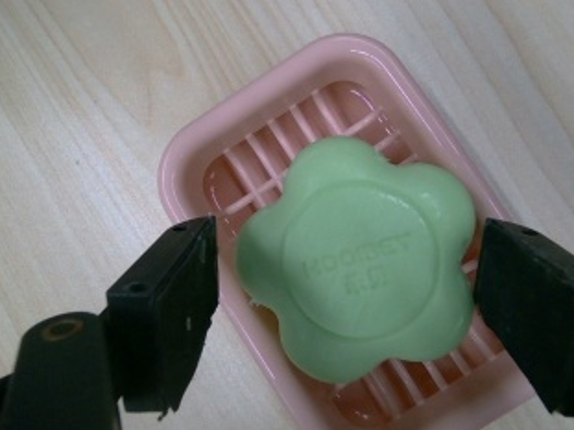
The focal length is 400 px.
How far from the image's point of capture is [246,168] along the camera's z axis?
0.14 meters

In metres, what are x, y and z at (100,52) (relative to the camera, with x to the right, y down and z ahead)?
(-0.076, -0.066, 0.167)

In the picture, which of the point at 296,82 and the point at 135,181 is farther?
the point at 135,181

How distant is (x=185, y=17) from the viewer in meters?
0.16

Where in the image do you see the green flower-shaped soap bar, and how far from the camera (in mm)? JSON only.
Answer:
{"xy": [358, 257], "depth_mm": 97}

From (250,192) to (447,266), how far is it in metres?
0.07

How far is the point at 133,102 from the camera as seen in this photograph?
0.16 meters

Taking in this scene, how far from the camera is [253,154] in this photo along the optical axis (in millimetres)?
136

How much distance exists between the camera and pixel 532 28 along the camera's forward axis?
0.14m

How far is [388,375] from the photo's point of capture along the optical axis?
0.431 ft

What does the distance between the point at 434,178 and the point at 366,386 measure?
75 millimetres

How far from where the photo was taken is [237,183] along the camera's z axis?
0.14m

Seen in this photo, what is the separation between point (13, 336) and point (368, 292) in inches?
5.89

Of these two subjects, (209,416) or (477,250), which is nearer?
(477,250)

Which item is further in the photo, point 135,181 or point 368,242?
point 135,181

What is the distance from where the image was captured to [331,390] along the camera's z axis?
0.13 metres

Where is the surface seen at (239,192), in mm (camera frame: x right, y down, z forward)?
(-16, -8, 139)

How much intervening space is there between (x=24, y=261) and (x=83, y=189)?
0.04 m

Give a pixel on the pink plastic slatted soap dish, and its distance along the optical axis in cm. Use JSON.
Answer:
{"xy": [194, 148], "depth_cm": 12.5}
